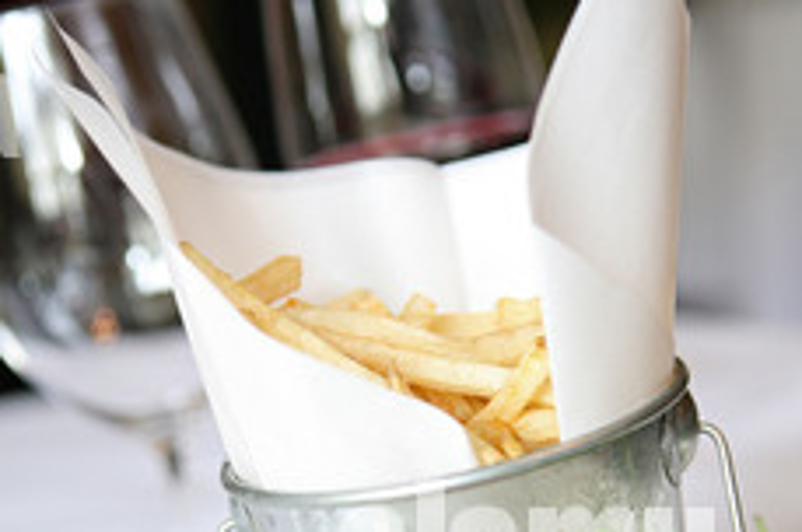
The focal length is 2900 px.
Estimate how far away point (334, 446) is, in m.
0.555
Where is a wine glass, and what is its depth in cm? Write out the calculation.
Location: (397, 36)
Edges: (264, 26), (537, 47)
Span in the image = √((537 - 264)² + (47 - 26)²) = 274 px
Actual span ≈ 8.6 cm
Distance = focal length × actual span / span in the image = 2900 × 8.6 / 274 = 91.0 cm
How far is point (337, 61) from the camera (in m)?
0.913
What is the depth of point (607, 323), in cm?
55.4
